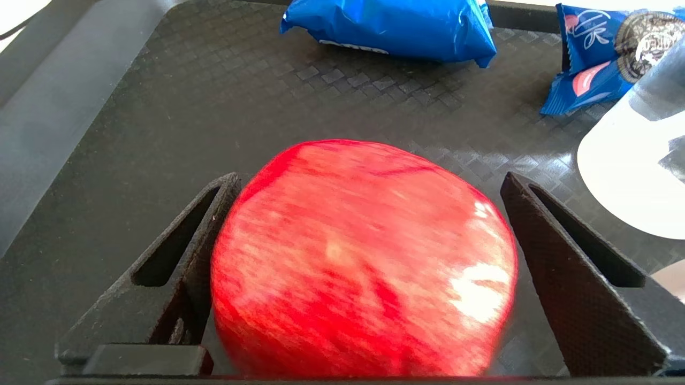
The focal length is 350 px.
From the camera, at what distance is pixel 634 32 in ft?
0.566

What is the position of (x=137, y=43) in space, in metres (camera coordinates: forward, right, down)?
(0.232, -0.139, -0.101)

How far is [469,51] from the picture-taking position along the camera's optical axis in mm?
208

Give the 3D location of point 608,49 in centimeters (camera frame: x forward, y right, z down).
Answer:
(18.2, 14.1, -7.6)

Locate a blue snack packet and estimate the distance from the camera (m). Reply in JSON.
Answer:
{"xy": [390, 24], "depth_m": 0.205}

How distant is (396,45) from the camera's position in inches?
8.43

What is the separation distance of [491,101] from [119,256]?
21.9 centimetres

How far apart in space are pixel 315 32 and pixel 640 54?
0.177m

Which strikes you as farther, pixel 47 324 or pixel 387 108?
pixel 387 108

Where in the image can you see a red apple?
(364, 257)

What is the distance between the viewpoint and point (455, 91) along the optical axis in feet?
0.709

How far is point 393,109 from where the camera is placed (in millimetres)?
208

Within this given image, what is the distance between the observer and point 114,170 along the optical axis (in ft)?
0.589

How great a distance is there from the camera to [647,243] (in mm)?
168

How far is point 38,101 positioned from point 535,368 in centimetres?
27.4

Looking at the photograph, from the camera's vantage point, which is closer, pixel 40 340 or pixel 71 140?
pixel 40 340

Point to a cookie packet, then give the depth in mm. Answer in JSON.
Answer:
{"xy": [593, 59], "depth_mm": 188}

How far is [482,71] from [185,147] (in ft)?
0.621

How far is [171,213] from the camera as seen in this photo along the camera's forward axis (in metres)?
0.170
